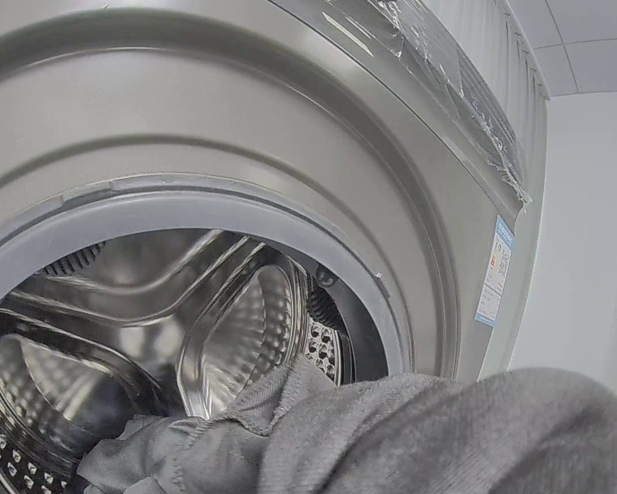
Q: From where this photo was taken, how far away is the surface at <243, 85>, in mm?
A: 133 millimeters
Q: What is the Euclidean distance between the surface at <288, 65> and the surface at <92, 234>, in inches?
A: 4.6 inches
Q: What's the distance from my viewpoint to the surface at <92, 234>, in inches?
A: 3.8 inches
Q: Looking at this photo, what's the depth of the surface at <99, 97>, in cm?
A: 10.1 centimeters
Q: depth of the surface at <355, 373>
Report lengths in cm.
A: 22.5 centimeters
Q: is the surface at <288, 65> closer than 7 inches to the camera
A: Yes
